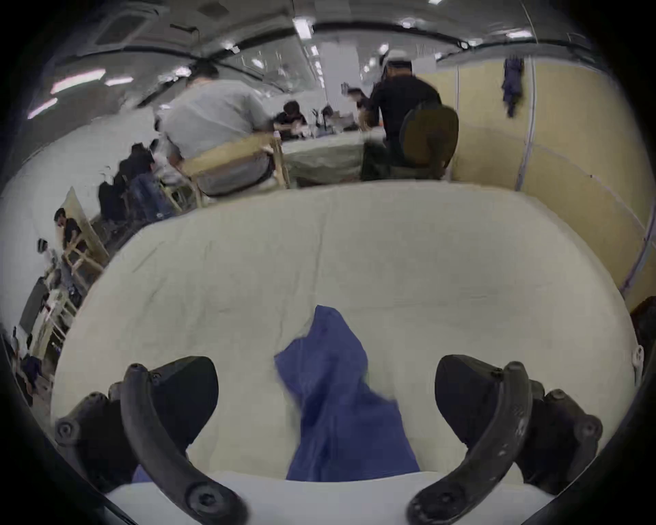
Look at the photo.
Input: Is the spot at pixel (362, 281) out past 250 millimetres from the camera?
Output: Yes
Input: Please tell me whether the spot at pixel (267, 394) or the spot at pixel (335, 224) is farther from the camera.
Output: spot at pixel (335, 224)
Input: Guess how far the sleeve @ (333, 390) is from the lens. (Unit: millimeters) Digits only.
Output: 195
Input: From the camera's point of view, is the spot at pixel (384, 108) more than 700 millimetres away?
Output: Yes
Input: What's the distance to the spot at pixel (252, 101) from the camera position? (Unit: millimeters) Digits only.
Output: 649
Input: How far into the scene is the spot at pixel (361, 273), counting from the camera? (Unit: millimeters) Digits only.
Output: 329
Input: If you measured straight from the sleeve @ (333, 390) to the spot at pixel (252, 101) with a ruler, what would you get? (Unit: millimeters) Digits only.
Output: 1061
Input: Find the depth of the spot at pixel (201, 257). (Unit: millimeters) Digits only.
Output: 412
